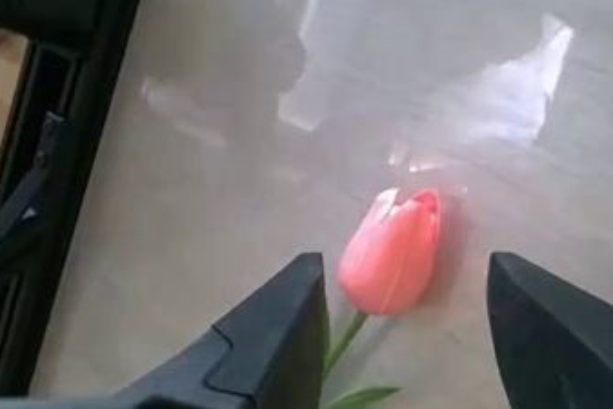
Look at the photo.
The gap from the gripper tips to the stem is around 0.141 metres.
